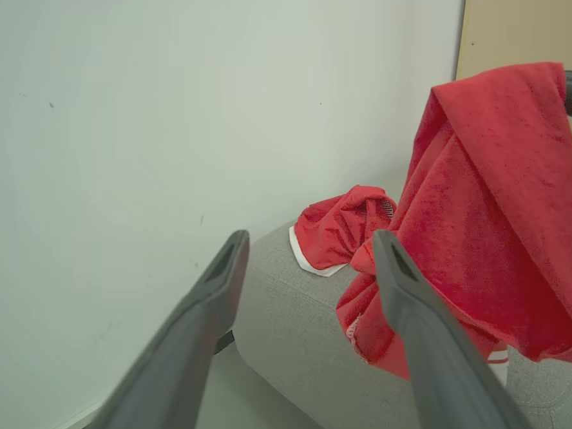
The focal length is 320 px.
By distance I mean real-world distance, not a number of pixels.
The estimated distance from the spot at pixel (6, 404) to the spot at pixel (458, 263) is 690 millimetres.
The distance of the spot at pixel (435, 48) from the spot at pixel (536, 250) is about 1330 millimetres.
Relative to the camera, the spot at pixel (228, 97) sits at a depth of 638 millimetres.
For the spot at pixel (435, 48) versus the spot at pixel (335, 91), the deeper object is the spot at pixel (435, 48).
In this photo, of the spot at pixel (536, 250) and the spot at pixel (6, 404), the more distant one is the spot at pixel (6, 404).
